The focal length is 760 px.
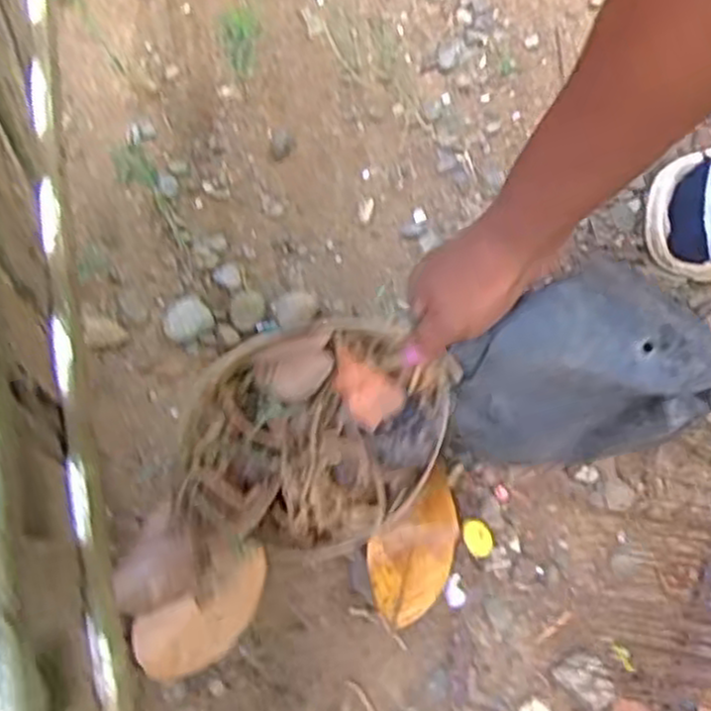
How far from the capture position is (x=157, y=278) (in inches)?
23.92

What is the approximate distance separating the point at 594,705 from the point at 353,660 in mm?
181

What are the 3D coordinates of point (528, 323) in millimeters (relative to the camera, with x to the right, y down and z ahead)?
(96, -18, 419)

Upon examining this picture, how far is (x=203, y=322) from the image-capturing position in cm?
59.2

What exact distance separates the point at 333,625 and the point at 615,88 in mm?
433

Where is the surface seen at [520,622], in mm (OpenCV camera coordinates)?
(125, 202, 571)

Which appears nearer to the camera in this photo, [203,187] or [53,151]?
[53,151]

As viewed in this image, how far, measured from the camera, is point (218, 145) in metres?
0.627

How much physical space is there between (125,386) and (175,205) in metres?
0.153

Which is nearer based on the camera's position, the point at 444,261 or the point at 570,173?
the point at 570,173

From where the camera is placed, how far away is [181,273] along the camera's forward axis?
2.011ft

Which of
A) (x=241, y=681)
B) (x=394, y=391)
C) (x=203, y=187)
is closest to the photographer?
(x=394, y=391)

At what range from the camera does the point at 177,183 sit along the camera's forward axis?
0.617 meters

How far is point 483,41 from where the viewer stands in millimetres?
653

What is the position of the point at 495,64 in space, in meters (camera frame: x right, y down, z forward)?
(0.121, -0.251, 0.652)

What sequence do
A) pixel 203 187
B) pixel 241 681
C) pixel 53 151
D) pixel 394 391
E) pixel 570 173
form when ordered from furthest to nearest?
pixel 203 187
pixel 241 681
pixel 394 391
pixel 53 151
pixel 570 173

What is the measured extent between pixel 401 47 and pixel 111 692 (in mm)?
542

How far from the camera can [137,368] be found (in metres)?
0.592

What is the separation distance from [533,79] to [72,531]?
0.520m

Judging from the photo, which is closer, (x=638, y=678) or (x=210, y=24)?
(x=638, y=678)

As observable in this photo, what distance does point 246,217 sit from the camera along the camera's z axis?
62.0 cm

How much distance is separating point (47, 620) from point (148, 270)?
332mm

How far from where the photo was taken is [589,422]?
489 millimetres
